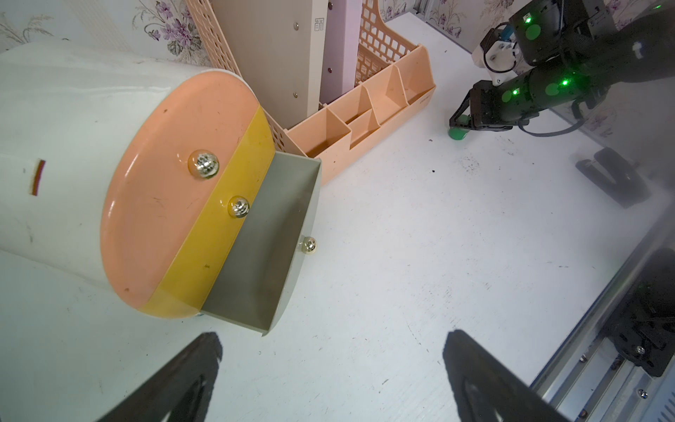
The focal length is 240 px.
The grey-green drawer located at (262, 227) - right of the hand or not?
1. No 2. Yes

1.

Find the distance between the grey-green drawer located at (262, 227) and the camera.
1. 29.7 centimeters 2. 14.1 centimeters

1.

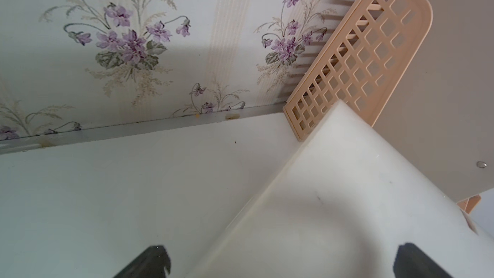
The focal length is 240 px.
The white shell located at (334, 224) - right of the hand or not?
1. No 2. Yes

2.

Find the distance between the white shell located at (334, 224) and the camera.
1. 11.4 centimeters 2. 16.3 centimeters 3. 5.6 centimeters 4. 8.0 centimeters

1.

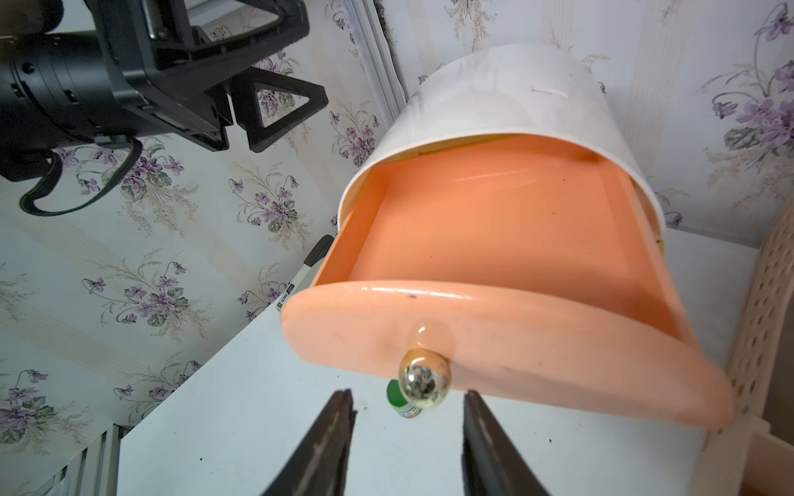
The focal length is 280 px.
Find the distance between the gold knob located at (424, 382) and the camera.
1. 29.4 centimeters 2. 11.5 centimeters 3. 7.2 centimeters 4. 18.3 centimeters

2.

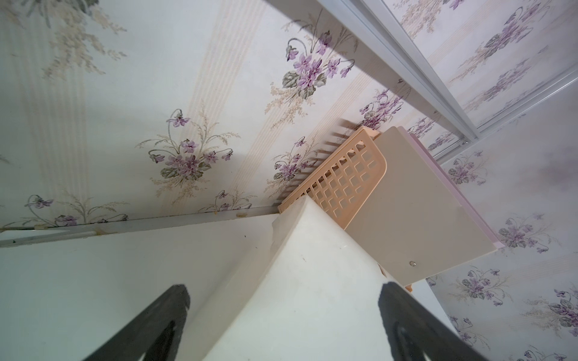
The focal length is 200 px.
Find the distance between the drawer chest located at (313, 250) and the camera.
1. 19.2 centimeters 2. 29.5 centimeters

1.

